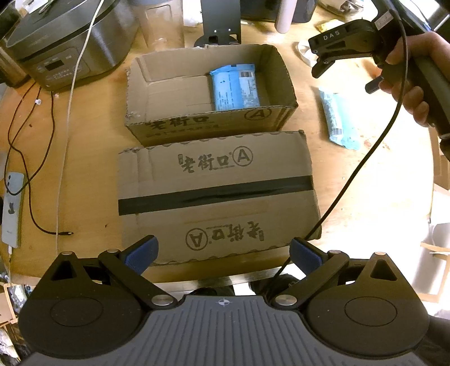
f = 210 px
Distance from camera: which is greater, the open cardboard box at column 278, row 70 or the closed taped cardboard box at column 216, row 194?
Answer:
Farther: the open cardboard box
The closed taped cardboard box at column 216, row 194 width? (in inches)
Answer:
5.1 inches or so.
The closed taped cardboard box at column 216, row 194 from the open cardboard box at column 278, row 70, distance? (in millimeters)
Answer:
About 228 millimeters apart.
